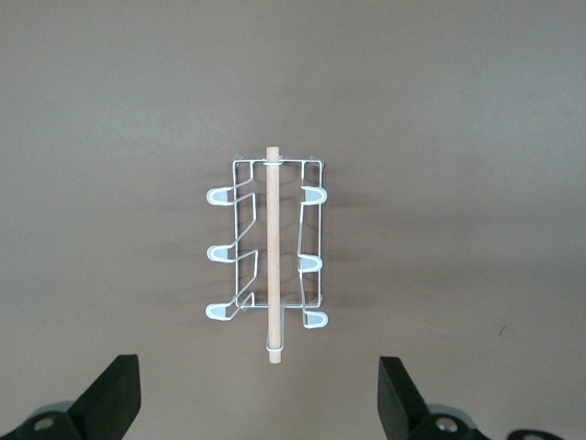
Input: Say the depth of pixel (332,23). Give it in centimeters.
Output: 58.6
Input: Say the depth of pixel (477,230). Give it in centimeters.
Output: 62.8
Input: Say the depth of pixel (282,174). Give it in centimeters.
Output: 61.4
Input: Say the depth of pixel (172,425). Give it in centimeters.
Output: 67.6
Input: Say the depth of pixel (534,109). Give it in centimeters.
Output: 60.3
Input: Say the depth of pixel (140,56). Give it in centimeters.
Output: 59.3
